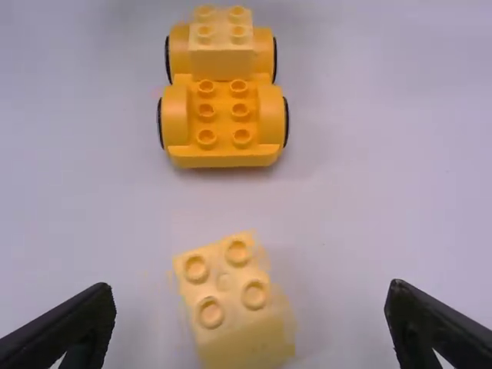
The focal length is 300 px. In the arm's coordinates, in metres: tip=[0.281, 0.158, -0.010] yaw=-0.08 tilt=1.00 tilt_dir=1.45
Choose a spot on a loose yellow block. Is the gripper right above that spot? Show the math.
Loose yellow block: at (238, 312)
Going straight down, the gripper lands at: (248, 301)
Gap right in the image ≈ -0.004 m
Gap up in the image ≈ -0.003 m
Image right, in the arm's axes = (cos(yaw), sin(yaw)) = (cos(-0.08), sin(-0.08)) = (0.997, -0.080)
Image up, in the arm's axes = (-sin(yaw), cos(yaw)) = (0.080, 0.997)
Move = gap right × image right + gap up × image up = -0.004 × (0.997, -0.080) + (-0.003) × (0.080, 0.997) = (-0.004, -0.003) m
Target = tip + move = (0.281, 0.158) + (-0.004, -0.003) = (0.277, 0.155) m
Length of the move = √((-0.004)² + (-0.003)²) = 0.005 m
Lined up (within 0.02 m)? 0.005 < 0.02, so yes
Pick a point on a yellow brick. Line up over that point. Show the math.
Yellow brick: at (221, 53)
Going straight down, the gripper lands at: (248, 301)
Gap right in the image ≈ -0.014 m
Gap up in the image ≈ 0.109 m
Image right, in the arm's axes = (cos(yaw), sin(yaw)) = (cos(-0.08), sin(-0.08)) = (0.997, -0.080)
Image up, in the arm's axes = (-sin(yaw), cos(yaw)) = (0.080, 0.997)
Move = gap right × image right + gap up × image up = -0.014 × (0.997, -0.080) + 0.109 × (0.080, 0.997) = (-0.005, 0.110) m
Target = tip + move = (0.281, 0.158) + (-0.005, 0.110) = (0.276, 0.268) m
Length of the move = √((-0.005)² + 0.110²) = 0.110 m
Lined up before moving (within 0.02 m)? 0.110 ≥ 0.02, so no
